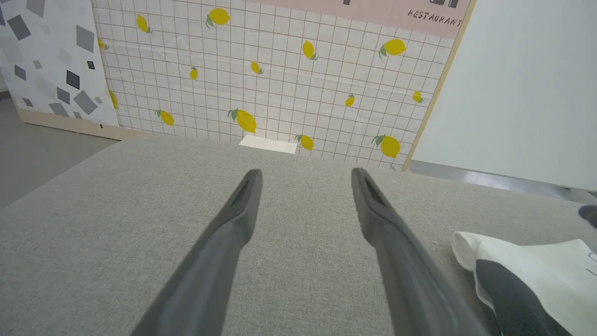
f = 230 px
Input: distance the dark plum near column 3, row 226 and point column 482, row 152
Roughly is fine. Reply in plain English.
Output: This photo doesn't show any dark plum.
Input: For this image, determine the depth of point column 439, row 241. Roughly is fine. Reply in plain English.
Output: 28 centimetres, roughly.
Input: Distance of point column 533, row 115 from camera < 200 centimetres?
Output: yes
